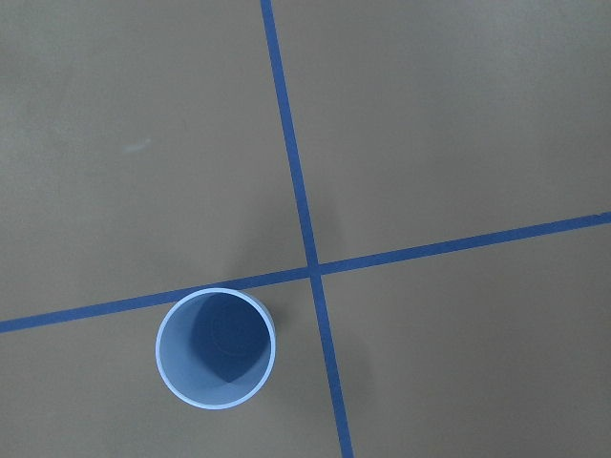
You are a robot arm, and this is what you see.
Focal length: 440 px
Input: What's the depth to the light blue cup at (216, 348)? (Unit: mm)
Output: 394
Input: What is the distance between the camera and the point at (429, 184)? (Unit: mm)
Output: 410
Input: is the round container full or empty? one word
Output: Empty
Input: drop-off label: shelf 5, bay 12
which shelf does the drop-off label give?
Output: The label gives shelf 5.
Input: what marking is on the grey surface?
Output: crossing blue lines
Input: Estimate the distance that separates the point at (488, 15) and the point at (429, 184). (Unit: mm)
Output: 175
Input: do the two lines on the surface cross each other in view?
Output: yes, they cross
